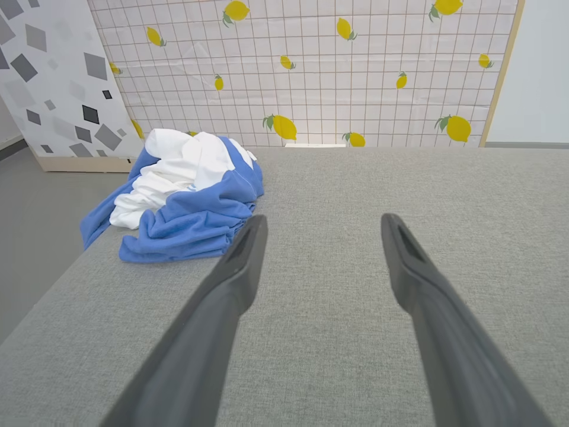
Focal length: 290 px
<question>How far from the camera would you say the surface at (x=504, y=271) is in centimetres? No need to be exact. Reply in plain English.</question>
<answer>25 cm from the camera.</answer>
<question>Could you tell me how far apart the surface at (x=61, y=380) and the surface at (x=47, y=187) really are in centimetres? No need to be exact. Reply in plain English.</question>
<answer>They're about 131 cm apart.</answer>
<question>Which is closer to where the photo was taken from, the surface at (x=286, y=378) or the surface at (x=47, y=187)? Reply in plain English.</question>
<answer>The surface at (x=286, y=378), it seems.</answer>
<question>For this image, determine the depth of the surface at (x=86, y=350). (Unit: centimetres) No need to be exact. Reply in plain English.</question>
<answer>25 cm or so.</answer>
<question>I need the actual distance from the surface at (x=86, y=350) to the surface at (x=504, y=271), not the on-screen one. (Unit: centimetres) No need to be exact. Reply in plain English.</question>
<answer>Roughly 37 cm in a straight line.</answer>
